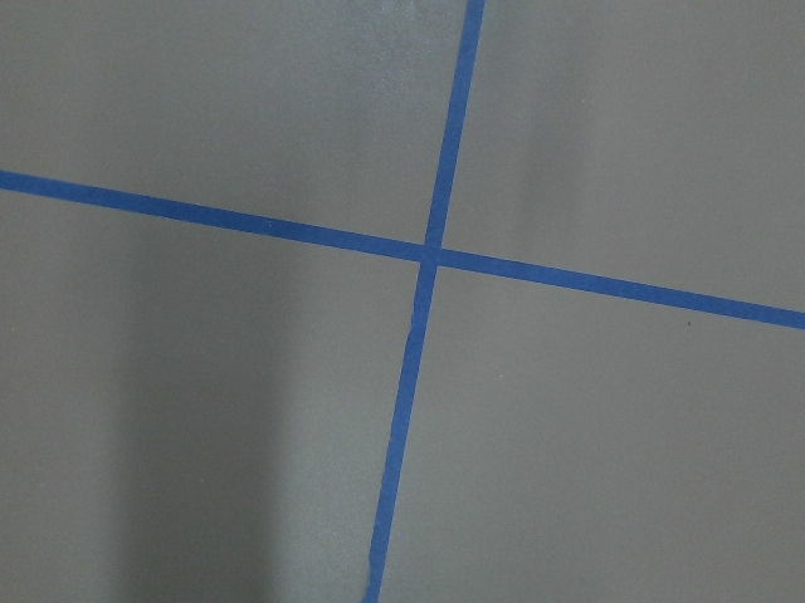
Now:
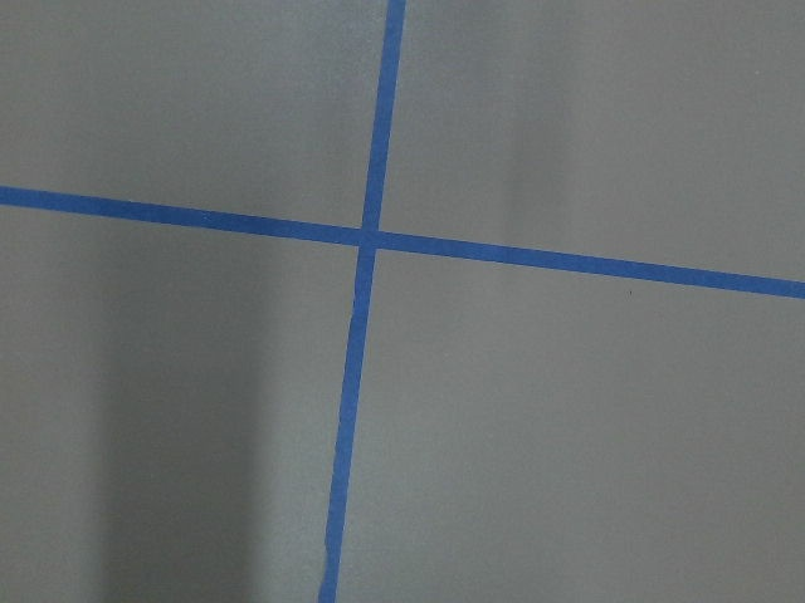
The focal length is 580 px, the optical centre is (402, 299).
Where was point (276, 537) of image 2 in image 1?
[320, 548]
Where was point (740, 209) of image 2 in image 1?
[802, 245]
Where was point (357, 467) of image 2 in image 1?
[405, 484]
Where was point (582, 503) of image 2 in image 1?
[627, 531]
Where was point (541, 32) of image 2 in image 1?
[614, 56]
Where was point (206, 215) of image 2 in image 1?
[271, 223]
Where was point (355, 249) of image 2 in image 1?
[416, 265]
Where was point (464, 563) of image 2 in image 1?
[506, 585]
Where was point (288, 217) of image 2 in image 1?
[352, 230]
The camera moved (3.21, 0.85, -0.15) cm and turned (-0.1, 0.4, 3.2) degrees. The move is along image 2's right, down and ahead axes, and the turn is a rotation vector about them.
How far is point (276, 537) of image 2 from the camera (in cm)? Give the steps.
Match in image 1: (320, 548)
Lens distortion: small
Corrected for the turn = (320, 548) rotated by (0.1, -0.4, -3.2) degrees = (330, 551)
Parallax in x = 330 - 276 = 54 px
Pixels from centre = 330 - 402 = -72 px
Depth = (focal length * move right - pixels from centre * move ahead) / parallax = (580 * 3.21 - (-72) * (-0.15)) / 54 = (1861.8 - 10.8) / 54 = 1851 / 54 = 34.3 cm
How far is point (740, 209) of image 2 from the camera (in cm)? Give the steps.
Match in image 1: (802, 245)
Lens distortion: small
Corrected for the turn = (802, 245) rotated by (0.1, -0.4, -3.2) degrees = (792, 222)
Parallax in x = 792 - 740 = 52 px
Pixels from centre = 792 - 402 = 390 px
Depth = (focal length * move right - pixels from centre * move ahead) / parallax = (580 * 3.21 - 390 * (-0.15)) / 52 = (1861.8 - (-58.5)) / 52 = 1920.3 / 52 = 36.9 cm
